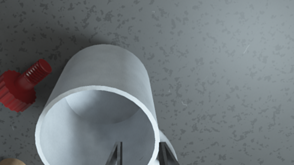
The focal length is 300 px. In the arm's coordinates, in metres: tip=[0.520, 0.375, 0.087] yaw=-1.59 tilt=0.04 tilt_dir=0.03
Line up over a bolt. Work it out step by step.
Bolt: pixel (21, 86)
Going straight down, the gripper lands at: (134, 78)
Error right in the picture ≈ -0.100 m
Error up in the picture ≈ 0.002 m
Picture right, in the arm's axes = (cos(yaw), sin(yaw)) = (cos(-1.59), sin(-1.59)) = (-0.019, -1.000)
Picture up, in the arm's axes = (-sin(yaw), cos(yaw)) = (1.000, -0.019)
Move = error right · picture right + error up · picture up = -0.100 · (-0.019, -1.000) + 0.002 · (1.000, -0.019) = (0.004, 0.100) m
Target = tip + move = (0.520, 0.375) + (0.004, 0.100) = (0.524, 0.475) m
Length of the move = √(0.004² + 0.100²) = 0.100 m
Lined up to begin with (within 0.02 m)? 0.100 ≥ 0.02, so no
